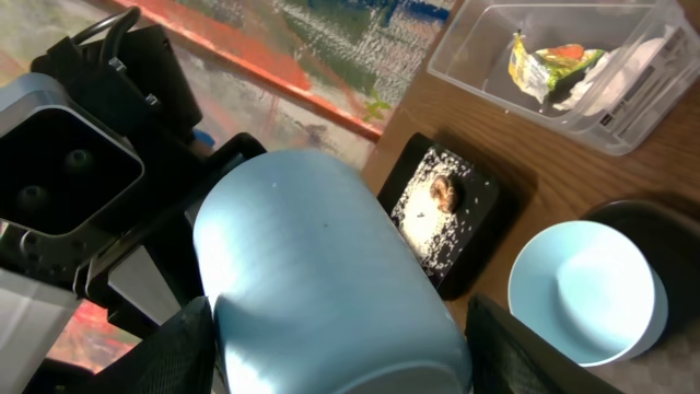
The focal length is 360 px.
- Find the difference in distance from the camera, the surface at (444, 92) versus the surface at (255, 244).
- approximately 57.7 centimeters
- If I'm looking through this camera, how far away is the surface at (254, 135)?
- approximately 82.5 centimeters
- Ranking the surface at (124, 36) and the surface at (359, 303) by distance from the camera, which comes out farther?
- the surface at (124, 36)
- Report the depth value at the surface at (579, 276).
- approximately 33.1 centimeters
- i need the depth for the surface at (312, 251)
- approximately 9.4 centimeters
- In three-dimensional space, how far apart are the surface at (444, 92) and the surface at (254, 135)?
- approximately 43.2 centimeters
